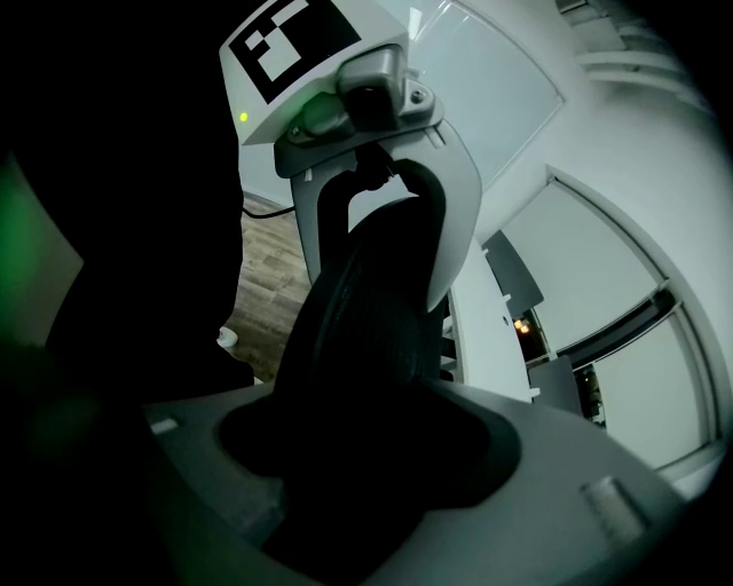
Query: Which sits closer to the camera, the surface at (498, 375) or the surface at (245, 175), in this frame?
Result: The surface at (498, 375).
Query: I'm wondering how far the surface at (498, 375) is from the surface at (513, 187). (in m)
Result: ~1.65 m.
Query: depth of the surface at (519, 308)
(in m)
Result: ~0.94 m.
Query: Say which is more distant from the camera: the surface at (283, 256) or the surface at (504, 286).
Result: The surface at (283, 256).
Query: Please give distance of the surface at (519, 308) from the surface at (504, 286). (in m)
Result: ~0.22 m.
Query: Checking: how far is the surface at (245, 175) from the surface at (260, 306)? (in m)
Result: ~1.47 m.
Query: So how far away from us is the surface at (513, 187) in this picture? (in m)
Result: ~1.17 m.
